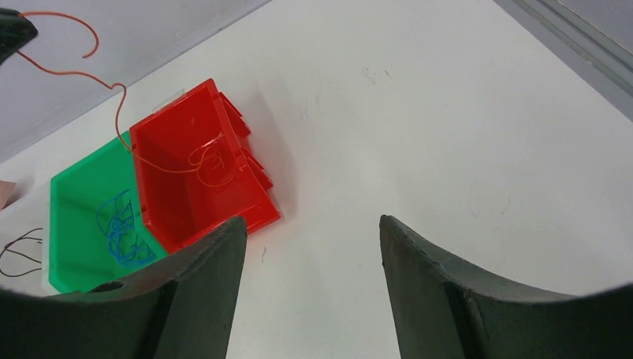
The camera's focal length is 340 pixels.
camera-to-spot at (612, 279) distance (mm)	260
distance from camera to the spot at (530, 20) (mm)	393
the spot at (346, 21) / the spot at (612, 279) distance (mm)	412
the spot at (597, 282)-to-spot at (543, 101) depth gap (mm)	75
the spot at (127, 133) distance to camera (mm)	407
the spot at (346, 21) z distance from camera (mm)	476
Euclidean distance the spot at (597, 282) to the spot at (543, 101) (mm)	174
